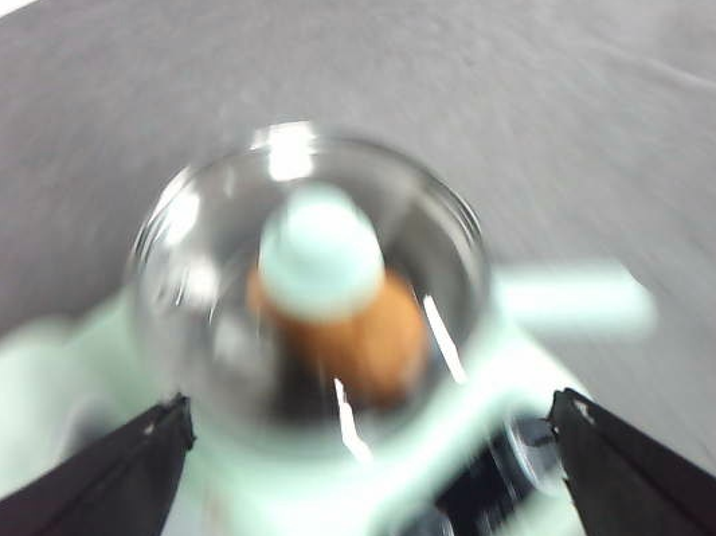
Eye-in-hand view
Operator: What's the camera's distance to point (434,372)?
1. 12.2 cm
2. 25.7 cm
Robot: 2. 25.7 cm
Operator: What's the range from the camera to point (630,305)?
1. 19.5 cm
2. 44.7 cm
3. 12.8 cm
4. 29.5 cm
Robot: 4. 29.5 cm
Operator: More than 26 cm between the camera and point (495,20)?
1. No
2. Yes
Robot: 2. Yes
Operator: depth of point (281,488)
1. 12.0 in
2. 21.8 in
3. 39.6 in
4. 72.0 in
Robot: 1. 12.0 in
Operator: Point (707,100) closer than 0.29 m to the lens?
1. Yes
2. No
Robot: 2. No
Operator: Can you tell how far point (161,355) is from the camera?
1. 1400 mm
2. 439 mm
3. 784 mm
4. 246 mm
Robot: 4. 246 mm
